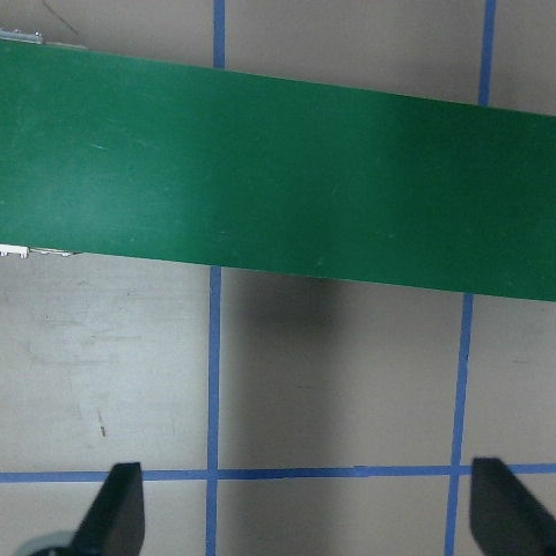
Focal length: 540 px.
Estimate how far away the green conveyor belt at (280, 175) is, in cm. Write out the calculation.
Physical span ≈ 14.9 cm
Opposite edges: (271, 270), (291, 80)
Span in pixels = √((291 − 271)² + (270 − 80)²) = 191 px
Depth = focal length × physical span ÷ span in pixels = 540 × 14.9 ÷ 191 = 42.1 cm
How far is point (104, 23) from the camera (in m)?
0.460
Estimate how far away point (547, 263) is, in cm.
44.5
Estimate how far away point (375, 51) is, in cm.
48.0
